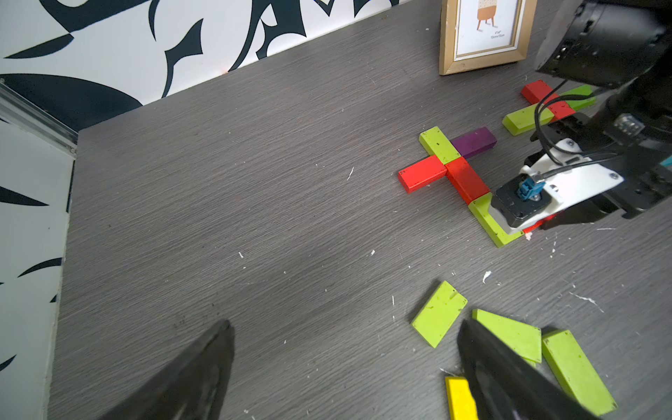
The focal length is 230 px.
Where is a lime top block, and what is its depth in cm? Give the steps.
Position in the image: (438, 146)
Endpoints: (425, 131), (451, 161)
Span in pixels = √((451 − 425)² + (161 − 131)²) = 40 px
True span ≈ 5.8 cm
Distance = focal length × true span ÷ span in pixels = 230 × 5.8 ÷ 40 = 33.4 cm
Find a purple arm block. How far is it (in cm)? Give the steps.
Position in the image: (475, 141)
Endpoints: (457, 150), (493, 135)
Span in pixels = √((493 − 457)² + (150 − 135)²) = 39 px
True span ≈ 5.6 cm
Distance = focal length × true span ÷ span in pixels = 230 × 5.6 ÷ 39 = 33.0 cm
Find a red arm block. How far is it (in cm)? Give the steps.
Position in the image: (421, 177)
Endpoints: (401, 183), (442, 163)
Span in pixels = √((442 − 401)² + (183 − 163)²) = 46 px
True span ≈ 6.3 cm
Distance = focal length × true span ÷ span in pixels = 230 × 6.3 ÷ 46 = 31.5 cm
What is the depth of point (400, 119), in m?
0.387
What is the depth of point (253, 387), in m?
0.251
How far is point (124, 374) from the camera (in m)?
0.271
